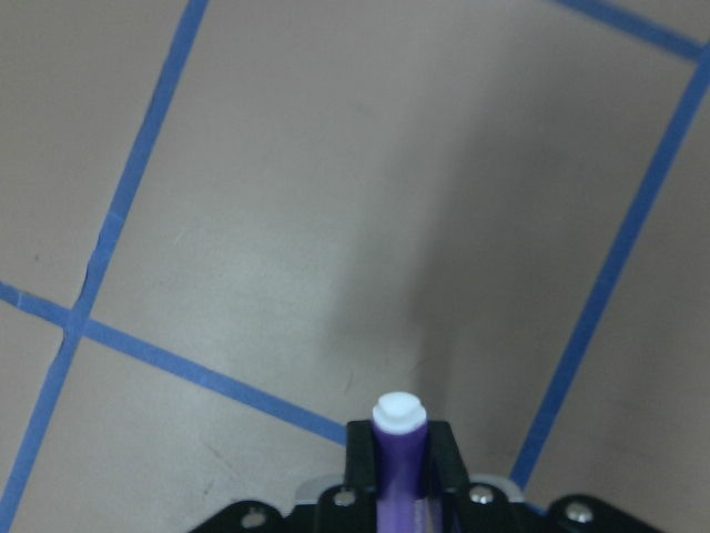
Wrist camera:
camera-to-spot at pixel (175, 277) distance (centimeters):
26.3
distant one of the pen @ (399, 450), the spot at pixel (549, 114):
spot at pixel (549, 114)
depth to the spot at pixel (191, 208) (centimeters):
26.1
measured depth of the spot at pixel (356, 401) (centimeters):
26.5
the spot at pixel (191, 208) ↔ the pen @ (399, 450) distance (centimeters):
17.4
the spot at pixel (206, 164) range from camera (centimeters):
25.9
